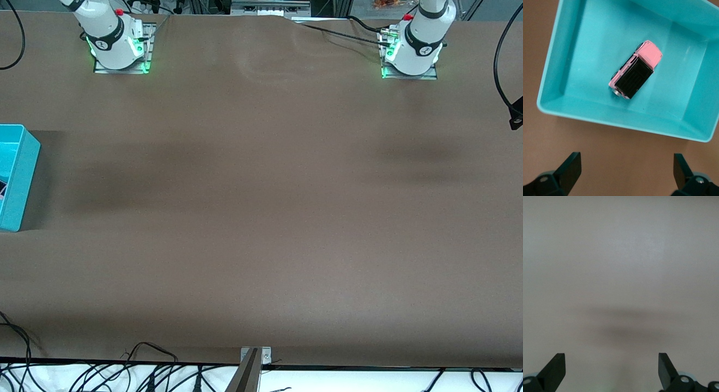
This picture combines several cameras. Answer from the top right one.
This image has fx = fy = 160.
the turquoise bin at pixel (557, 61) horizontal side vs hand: Left
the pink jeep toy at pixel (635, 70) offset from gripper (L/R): 0.5 centimeters right
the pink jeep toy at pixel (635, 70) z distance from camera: 30.9 centimeters
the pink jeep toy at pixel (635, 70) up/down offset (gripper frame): 9.8 centimeters up
